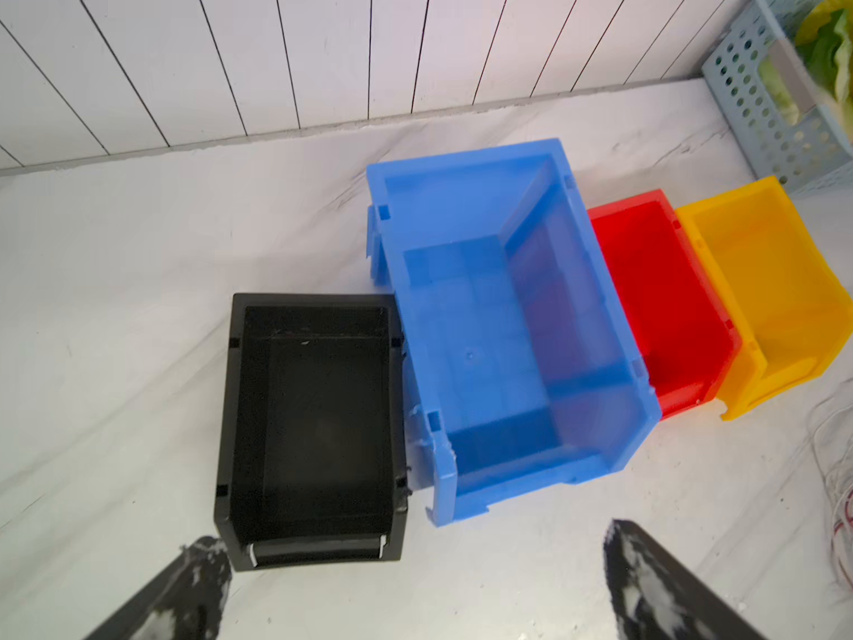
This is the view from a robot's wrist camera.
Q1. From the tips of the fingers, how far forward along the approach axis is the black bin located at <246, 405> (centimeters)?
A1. Along where the gripper points, the separation between its tips and the black bin located at <246, 405> is 15.1 centimeters.

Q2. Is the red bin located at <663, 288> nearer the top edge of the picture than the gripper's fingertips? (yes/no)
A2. Yes.

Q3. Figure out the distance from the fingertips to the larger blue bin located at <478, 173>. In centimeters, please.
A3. Right now, the larger blue bin located at <478, 173> is 25.7 centimeters from the gripper tips.

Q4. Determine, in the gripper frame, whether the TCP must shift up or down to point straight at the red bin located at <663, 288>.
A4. For pointing at the red bin located at <663, 288>, the required vertical shift in the tool frame is down.

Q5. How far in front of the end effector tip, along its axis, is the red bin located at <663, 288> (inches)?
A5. The forward distance from the fingertips along the gripper's axis to the red bin located at <663, 288> is 10.0 inches.

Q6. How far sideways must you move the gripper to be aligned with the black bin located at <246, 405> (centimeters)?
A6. To line the gripper up with the black bin located at <246, 405>, it needs to move 10.3 centimeters to the left.

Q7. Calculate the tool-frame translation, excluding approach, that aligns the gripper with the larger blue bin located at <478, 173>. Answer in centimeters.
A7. To line the gripper up with the larger blue bin located at <478, 173> in its own frame, it should move 6.3 centimeters to the right and 6.2 centimeters up.

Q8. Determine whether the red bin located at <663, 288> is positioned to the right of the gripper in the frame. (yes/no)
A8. Yes

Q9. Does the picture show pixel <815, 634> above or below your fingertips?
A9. Pixel <815, 634> appears below the fingertips in the picture.

